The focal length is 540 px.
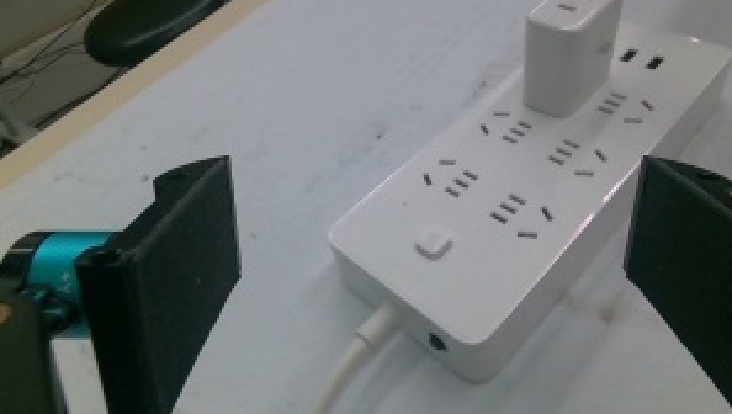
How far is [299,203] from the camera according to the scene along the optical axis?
0.296m

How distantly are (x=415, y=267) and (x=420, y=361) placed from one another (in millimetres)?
39

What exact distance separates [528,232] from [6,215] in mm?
322

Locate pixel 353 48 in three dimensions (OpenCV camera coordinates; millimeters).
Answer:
(-9, -119, 396)

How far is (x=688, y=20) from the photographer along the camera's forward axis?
1.100 feet

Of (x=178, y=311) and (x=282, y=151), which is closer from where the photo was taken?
(x=178, y=311)

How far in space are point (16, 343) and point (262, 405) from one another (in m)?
0.172

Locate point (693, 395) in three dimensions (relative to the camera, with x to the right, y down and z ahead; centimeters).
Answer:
(11.7, 6.7, 18.8)

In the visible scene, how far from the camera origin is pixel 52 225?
12.92 inches

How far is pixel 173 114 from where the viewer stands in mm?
386

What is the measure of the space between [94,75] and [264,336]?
1.960 meters

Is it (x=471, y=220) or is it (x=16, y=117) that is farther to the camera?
(x=16, y=117)

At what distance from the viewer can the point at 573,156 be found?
236mm

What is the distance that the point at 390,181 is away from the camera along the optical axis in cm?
25.0

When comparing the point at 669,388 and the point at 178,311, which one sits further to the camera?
the point at 669,388

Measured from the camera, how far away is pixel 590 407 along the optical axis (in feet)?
0.634

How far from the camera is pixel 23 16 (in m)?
1.695

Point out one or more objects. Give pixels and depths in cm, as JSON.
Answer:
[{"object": "strip", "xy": [504, 220], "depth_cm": 22.1}, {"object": "charger", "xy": [568, 45], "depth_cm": 22.7}]
